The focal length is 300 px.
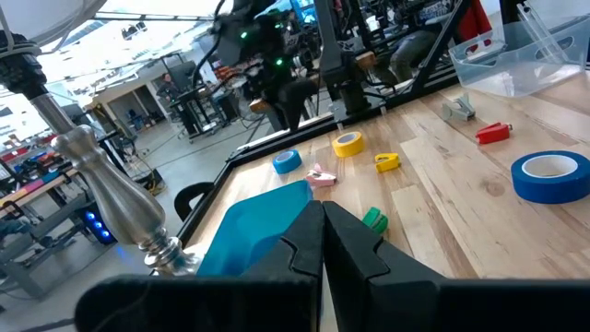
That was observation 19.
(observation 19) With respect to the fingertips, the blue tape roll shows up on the right side of the frame.
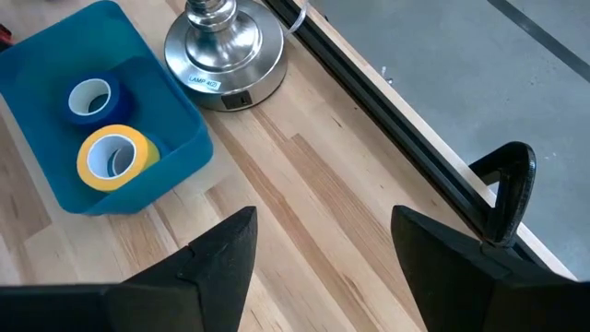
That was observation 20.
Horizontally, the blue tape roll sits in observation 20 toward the left.
